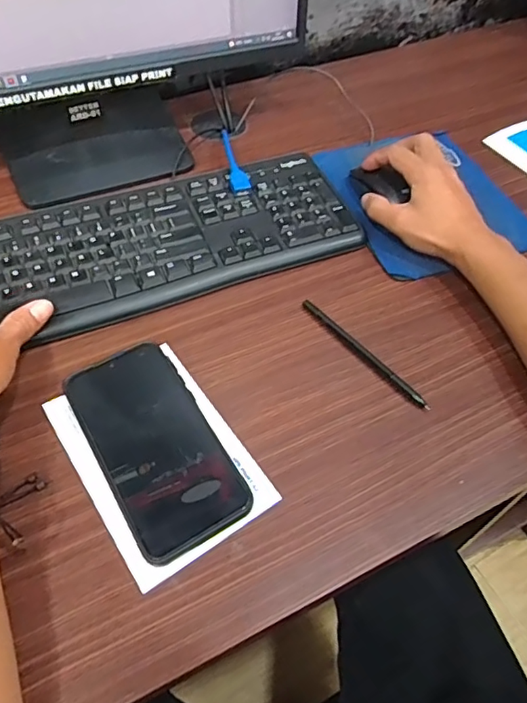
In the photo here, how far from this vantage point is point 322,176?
56.1cm

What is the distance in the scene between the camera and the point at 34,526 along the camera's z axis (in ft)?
1.160

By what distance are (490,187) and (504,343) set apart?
21.7 centimetres

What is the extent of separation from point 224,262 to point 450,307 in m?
0.209

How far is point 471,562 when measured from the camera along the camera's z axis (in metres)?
1.093

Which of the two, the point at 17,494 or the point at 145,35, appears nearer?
the point at 17,494

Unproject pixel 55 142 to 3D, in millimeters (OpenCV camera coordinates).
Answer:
(-239, -241, 610)

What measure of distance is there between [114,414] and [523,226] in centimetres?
44.4

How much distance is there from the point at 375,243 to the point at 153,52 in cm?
29.9

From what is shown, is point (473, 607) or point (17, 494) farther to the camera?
point (473, 607)

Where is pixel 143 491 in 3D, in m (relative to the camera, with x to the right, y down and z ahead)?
(-0.081, 0.094, 0.356)

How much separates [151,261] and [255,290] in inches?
3.83

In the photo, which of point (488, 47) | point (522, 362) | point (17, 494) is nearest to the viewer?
point (17, 494)

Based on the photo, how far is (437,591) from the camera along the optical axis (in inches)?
24.20

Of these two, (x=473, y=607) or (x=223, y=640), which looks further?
(x=473, y=607)

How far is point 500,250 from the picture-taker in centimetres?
45.0

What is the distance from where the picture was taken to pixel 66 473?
37.2 cm

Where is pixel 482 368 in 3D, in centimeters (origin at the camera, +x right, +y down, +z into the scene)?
(18.3, 1.4, 44.1)

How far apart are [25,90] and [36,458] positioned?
36.4cm

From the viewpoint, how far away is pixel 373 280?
1.638 feet

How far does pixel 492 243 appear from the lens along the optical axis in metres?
0.456

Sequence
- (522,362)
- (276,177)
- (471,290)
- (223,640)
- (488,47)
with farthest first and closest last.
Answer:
(488,47), (276,177), (471,290), (522,362), (223,640)

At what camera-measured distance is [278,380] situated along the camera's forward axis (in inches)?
16.78
